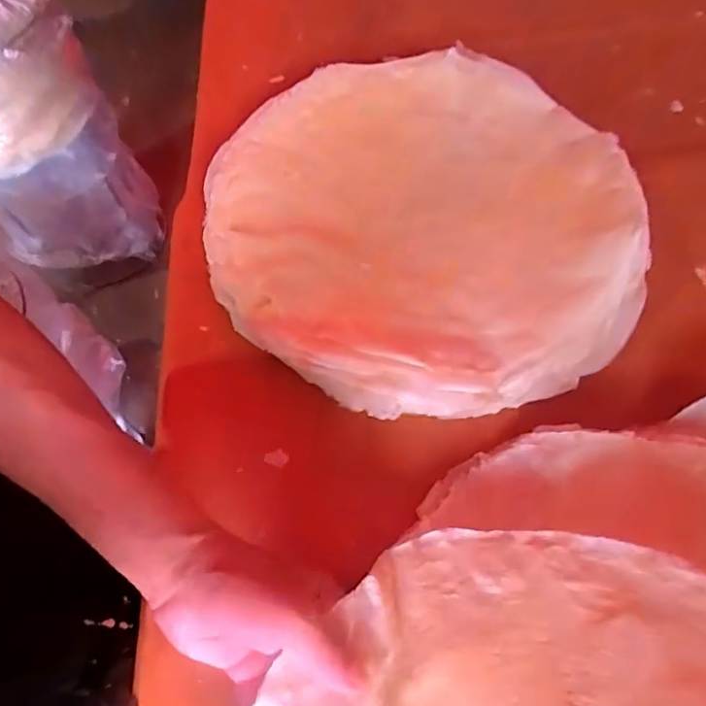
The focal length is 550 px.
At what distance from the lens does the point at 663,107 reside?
568mm

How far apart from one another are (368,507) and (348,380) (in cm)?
9.3

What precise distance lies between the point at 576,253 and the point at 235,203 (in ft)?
0.969

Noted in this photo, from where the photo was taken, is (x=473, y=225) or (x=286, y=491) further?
(x=473, y=225)

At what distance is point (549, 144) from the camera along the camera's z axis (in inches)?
20.14

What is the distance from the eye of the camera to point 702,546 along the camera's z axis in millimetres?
351

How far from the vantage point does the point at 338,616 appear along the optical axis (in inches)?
12.13

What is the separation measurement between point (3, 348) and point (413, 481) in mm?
273

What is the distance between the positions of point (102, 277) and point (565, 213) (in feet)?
4.161

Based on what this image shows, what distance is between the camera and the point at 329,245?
1.574 feet

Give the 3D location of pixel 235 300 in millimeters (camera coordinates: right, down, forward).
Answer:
(-96, -43, 449)

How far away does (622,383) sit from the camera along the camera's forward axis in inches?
16.95

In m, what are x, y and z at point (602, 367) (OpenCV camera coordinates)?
(0.200, 0.012, 0.437)

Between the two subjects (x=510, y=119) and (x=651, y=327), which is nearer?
(x=651, y=327)

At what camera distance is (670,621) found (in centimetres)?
32.0

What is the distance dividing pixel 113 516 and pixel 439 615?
201 millimetres

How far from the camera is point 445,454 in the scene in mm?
408

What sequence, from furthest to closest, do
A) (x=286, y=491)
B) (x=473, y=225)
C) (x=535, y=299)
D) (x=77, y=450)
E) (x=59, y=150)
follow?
(x=59, y=150)
(x=473, y=225)
(x=535, y=299)
(x=286, y=491)
(x=77, y=450)

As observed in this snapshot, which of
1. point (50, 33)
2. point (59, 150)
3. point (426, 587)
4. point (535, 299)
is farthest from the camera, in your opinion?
point (59, 150)

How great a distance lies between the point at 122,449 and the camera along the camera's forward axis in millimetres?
304

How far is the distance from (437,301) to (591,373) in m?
0.135

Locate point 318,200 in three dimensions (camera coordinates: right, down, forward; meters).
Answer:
(-0.032, -0.138, 0.497)

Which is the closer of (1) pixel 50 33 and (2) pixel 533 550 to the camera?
(2) pixel 533 550
